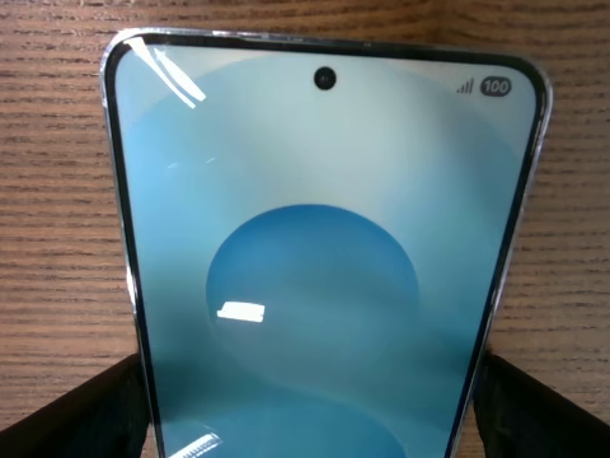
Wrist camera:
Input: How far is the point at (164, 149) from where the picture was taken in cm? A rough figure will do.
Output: Approximately 7 cm.
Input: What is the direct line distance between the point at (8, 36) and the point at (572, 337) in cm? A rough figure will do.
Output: Approximately 13 cm.
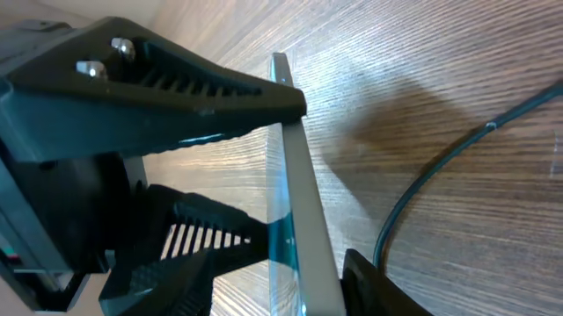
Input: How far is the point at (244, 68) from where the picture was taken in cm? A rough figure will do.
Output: Approximately 31 cm.
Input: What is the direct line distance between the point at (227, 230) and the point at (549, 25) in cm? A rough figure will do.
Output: Approximately 16 cm.
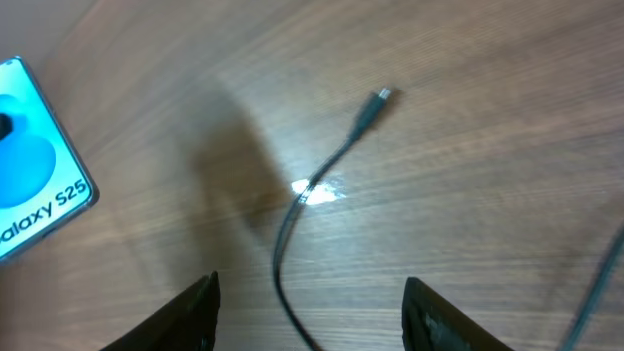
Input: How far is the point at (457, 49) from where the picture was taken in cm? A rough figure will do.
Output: Approximately 19 cm.
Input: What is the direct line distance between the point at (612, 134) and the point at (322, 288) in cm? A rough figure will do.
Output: Approximately 18 cm.
